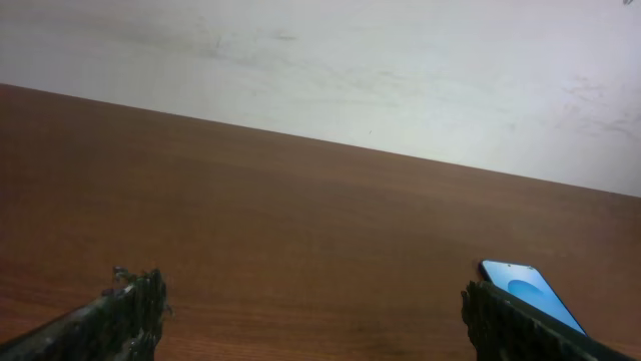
lateral correction for the phone: 23.0 centimeters right.
the phone along-axis offset from fingertips: 21.9 centimeters.
